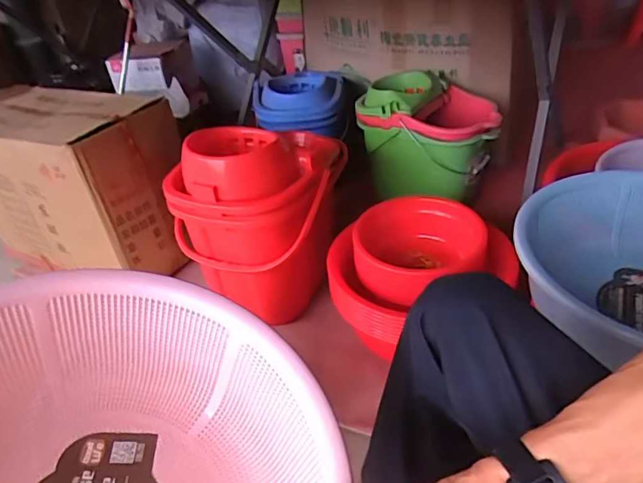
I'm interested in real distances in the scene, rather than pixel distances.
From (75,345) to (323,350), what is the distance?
1.970 feet

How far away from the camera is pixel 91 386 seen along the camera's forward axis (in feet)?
1.65

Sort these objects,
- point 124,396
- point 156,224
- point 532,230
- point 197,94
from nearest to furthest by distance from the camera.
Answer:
point 124,396 < point 532,230 < point 156,224 < point 197,94

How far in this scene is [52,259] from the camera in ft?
4.09

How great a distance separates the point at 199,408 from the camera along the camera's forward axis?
51.7 centimetres

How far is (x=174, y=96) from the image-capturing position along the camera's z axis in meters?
1.58

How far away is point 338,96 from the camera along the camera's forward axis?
1.36 m

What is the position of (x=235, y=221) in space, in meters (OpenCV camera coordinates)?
(-0.156, -0.036, 0.901)

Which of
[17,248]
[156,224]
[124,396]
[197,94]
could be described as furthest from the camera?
[197,94]

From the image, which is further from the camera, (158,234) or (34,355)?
(158,234)

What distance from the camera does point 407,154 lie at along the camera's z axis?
125.9 cm

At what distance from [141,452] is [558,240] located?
675 mm

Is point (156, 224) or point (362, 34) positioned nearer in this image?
point (156, 224)

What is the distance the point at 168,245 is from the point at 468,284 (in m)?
0.88

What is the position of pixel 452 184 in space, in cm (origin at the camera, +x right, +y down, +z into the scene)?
(34.7, -15.1, 131.1)

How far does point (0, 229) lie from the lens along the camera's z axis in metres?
1.31

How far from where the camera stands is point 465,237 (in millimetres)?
970

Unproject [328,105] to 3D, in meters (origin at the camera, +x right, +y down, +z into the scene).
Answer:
(0.019, -0.374, 1.363)

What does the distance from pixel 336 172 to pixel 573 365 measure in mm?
713

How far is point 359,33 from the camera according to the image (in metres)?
1.39

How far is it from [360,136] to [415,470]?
3.157 feet

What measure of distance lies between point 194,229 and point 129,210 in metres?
0.22

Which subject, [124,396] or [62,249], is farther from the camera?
[62,249]
